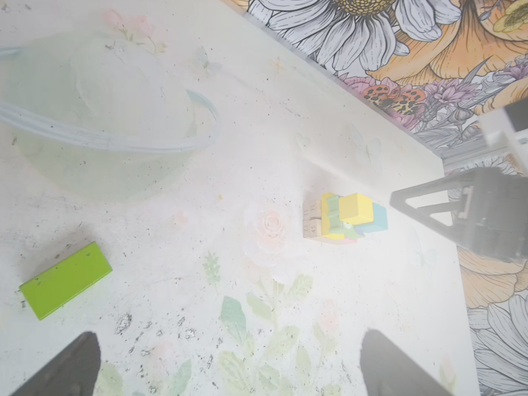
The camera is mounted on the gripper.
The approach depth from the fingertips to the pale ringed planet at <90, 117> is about 235 mm.
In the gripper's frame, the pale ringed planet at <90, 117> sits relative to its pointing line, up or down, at 27 mm up.
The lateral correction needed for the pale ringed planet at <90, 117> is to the left.
